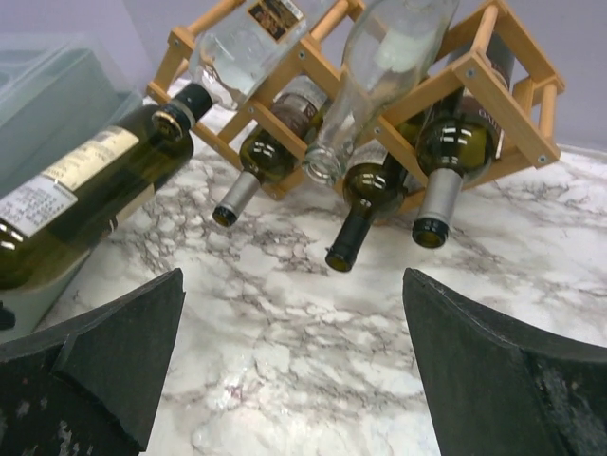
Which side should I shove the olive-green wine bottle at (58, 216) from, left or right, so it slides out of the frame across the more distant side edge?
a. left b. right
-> a
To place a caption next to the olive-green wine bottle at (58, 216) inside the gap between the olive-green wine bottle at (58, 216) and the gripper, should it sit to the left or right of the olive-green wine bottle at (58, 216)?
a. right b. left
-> a
